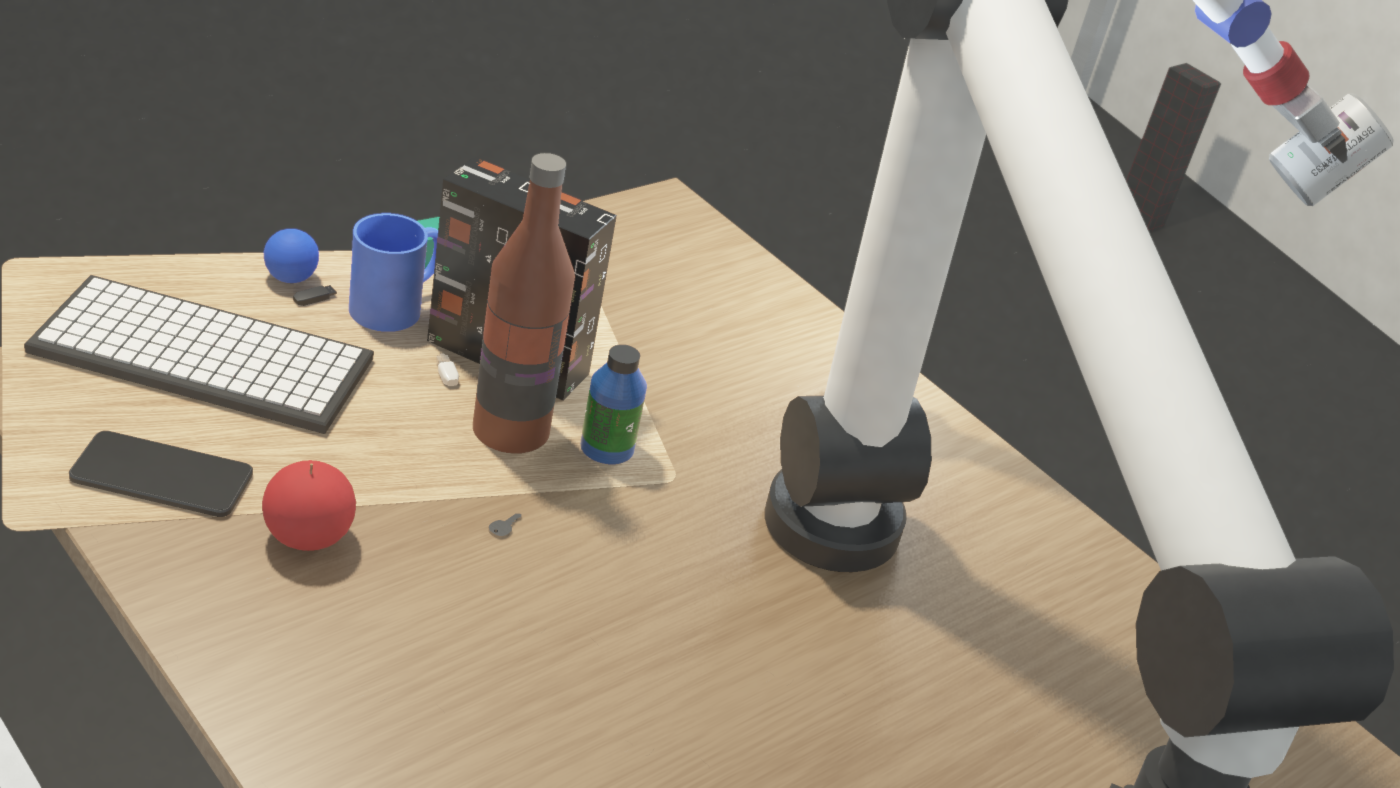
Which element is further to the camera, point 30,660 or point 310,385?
point 30,660

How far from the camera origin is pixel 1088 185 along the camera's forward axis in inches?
45.52

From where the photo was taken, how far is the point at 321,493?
4.705 ft

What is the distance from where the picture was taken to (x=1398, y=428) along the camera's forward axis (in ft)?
11.803

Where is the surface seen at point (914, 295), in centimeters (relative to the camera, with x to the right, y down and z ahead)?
(18.2, -8.3, 143.2)

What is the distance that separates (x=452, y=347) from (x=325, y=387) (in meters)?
0.155

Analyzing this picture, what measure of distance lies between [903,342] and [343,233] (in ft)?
7.315

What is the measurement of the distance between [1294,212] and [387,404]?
3027mm

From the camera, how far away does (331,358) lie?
166.5 centimetres

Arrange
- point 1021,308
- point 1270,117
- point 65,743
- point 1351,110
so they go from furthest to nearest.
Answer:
point 1270,117, point 1021,308, point 65,743, point 1351,110

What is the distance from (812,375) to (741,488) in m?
0.220

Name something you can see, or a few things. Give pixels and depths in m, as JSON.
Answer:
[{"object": "mug", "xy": [389, 271], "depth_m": 1.699}, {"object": "plug", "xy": [314, 295], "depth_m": 1.757}]

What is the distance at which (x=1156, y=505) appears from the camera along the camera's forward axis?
1.049 m

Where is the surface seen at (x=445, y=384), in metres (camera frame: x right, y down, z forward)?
(-0.254, -0.009, 1.689)

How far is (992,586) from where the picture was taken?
159.7 cm

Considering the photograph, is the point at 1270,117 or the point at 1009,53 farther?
the point at 1270,117

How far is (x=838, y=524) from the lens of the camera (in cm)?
157.1

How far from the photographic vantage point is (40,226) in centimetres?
330.7
